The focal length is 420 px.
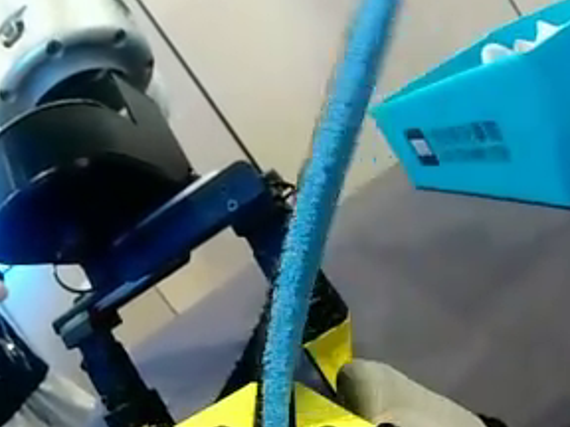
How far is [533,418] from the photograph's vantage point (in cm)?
16.8

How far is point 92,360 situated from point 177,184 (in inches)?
3.83

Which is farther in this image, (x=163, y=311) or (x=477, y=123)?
(x=163, y=311)

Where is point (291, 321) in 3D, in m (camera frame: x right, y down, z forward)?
(0.001, 0.022, 0.083)

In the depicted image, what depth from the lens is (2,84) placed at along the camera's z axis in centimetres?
15.9

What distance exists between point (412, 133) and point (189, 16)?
4.353ft

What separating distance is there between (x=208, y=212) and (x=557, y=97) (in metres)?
0.28

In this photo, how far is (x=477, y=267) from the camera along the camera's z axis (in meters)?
0.33

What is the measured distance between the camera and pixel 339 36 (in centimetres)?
170.4

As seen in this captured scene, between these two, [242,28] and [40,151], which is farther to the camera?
[242,28]

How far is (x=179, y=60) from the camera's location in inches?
58.90

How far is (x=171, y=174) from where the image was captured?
0.16 metres

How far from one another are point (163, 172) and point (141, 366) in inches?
24.09

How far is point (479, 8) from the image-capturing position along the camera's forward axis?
1577 millimetres

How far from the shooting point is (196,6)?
1.53 metres

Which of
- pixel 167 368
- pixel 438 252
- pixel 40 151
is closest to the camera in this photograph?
pixel 40 151

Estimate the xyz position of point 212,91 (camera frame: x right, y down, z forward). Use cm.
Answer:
(-27.5, -46.9, 153.6)

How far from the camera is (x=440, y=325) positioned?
296 millimetres

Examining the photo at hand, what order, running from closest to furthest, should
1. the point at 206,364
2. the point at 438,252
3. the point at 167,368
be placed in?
1. the point at 438,252
2. the point at 206,364
3. the point at 167,368

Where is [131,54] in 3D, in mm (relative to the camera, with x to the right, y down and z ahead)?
(-79, -83, 194)

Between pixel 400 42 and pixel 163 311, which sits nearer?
pixel 400 42

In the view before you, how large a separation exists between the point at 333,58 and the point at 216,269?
3.520 ft

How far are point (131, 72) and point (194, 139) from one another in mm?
1368
